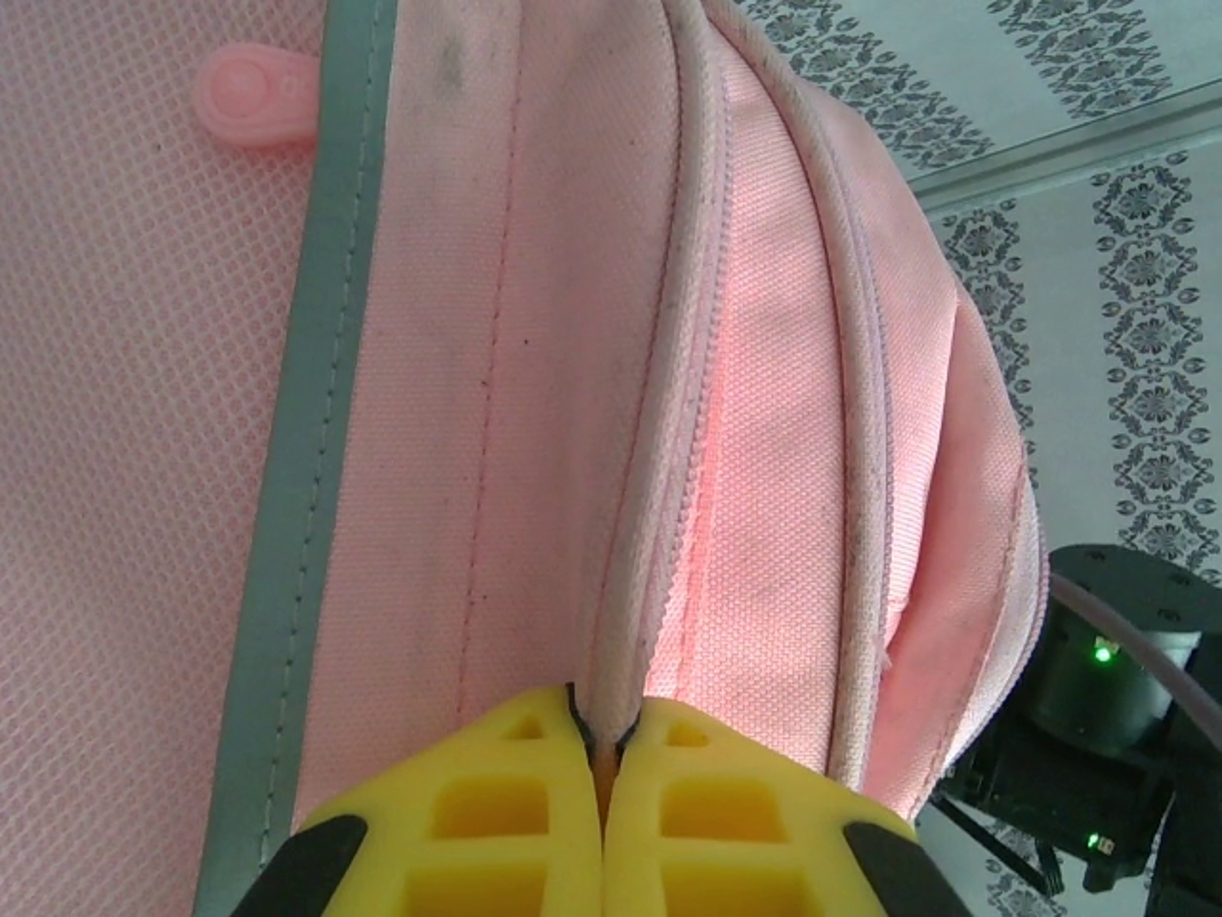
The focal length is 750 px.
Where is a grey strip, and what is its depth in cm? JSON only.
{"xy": [287, 574], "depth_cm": 11.2}
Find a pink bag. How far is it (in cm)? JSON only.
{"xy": [642, 409], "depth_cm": 9.5}
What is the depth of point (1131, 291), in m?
0.660
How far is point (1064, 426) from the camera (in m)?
0.698
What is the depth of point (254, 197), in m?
0.121
